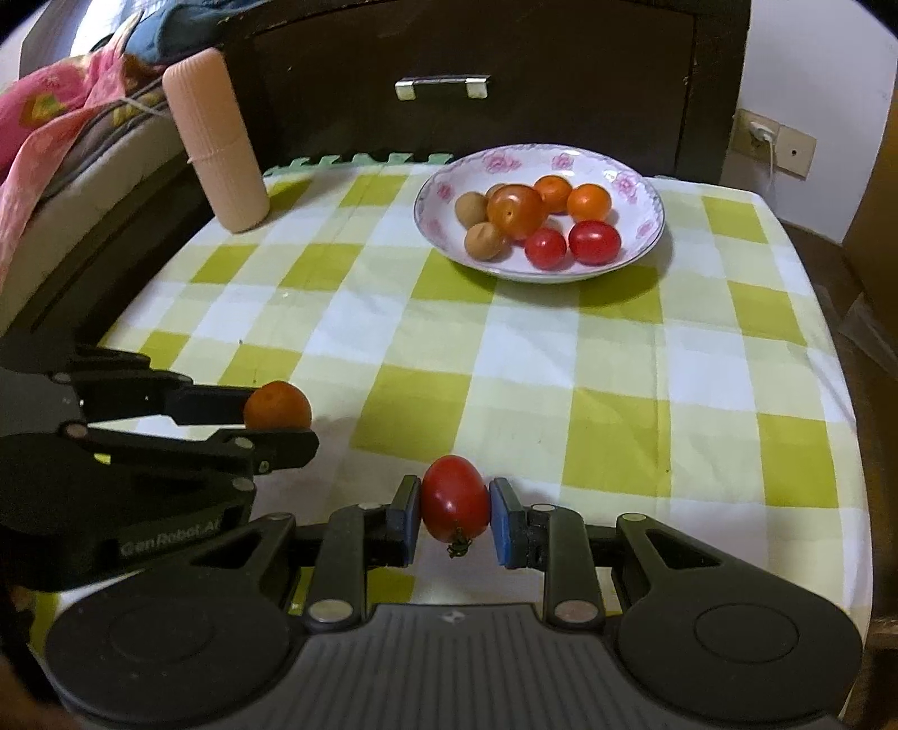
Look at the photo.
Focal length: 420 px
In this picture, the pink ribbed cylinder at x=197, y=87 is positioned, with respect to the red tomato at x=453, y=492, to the left.
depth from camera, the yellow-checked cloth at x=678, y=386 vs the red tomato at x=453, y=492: farther
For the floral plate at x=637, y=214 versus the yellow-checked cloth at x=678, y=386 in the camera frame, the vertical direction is up.
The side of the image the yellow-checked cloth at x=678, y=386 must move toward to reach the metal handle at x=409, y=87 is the left.
